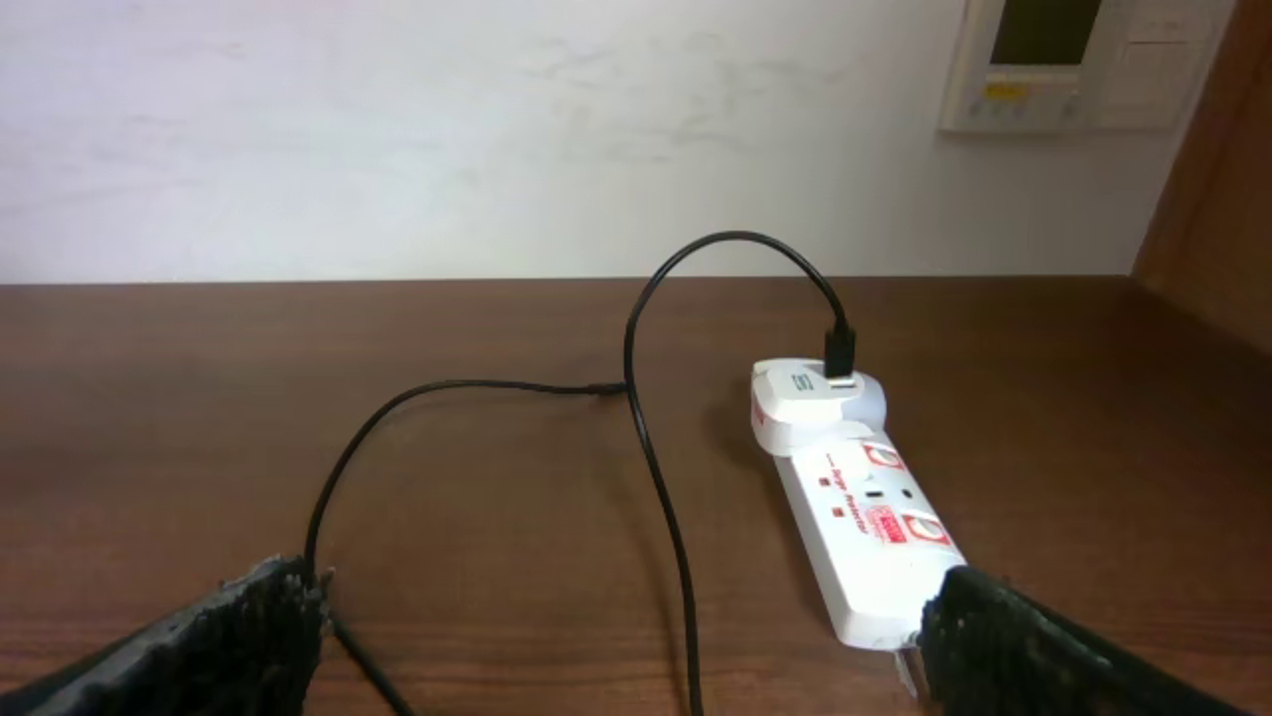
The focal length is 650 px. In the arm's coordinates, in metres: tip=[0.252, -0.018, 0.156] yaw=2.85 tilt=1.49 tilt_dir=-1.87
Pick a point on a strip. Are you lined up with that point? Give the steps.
Strip: pixel (865, 528)
Spot straight below the gripper: below the image
Error right in the image ≈ 0.109 m
Error up in the image ≈ 0.157 m
Image right, in the arm's axes = (cos(yaw), sin(yaw)) = (cos(2.85), sin(2.85)) = (-0.958, 0.287)
Image up, in the arm's axes = (-sin(yaw), cos(yaw)) = (-0.287, -0.958)
Move = error right × image right + error up × image up = 0.109 × (-0.958, 0.287) + 0.157 × (-0.287, -0.958) = (-0.149, -0.119) m
Target = tip + move = (0.252, -0.018) + (-0.149, -0.119) = (0.103, -0.137) m
Length of the move = √((-0.149)² + (-0.119)²) = 0.191 m
Lined up (within 0.02 m)? 0.191 ≥ 0.02, so no
